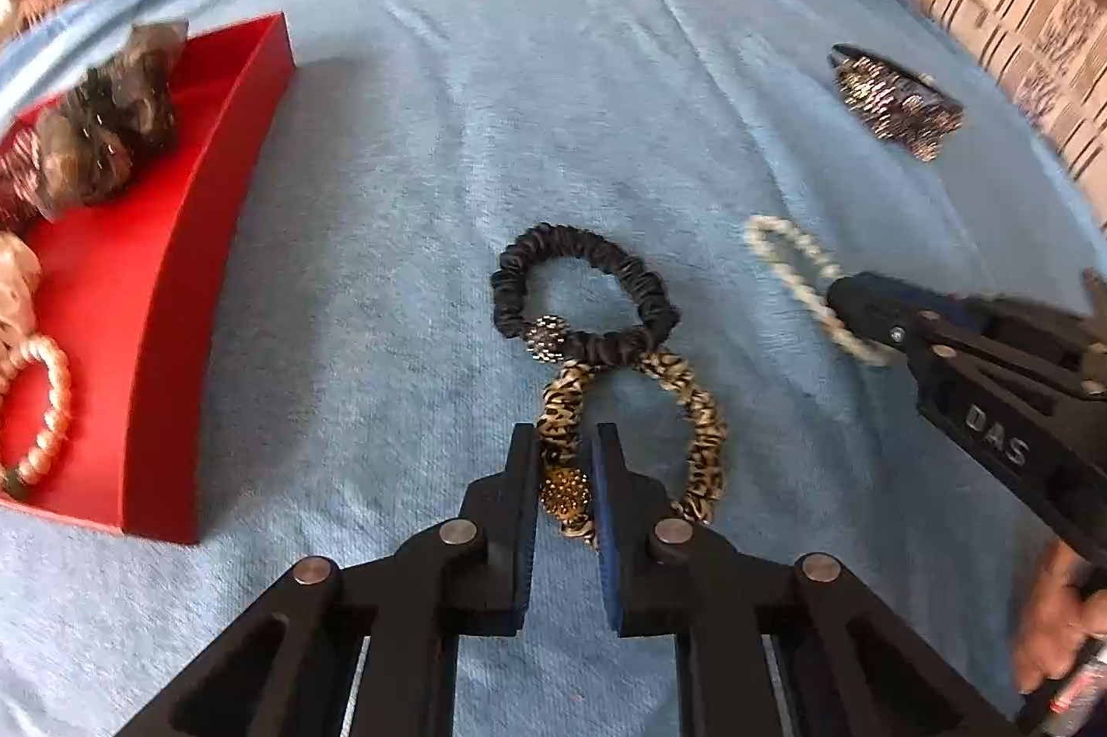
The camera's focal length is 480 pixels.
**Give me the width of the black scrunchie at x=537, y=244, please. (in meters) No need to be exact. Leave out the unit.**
0.06

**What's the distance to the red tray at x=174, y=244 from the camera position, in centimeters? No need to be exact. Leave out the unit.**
11

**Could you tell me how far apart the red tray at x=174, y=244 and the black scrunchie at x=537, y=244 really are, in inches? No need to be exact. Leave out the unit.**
5

